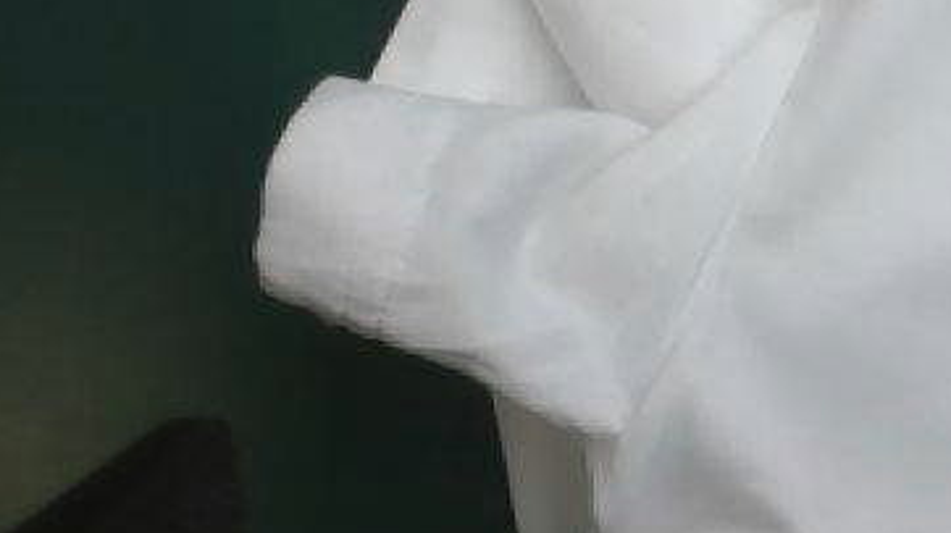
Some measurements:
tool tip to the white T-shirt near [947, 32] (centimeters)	16.6
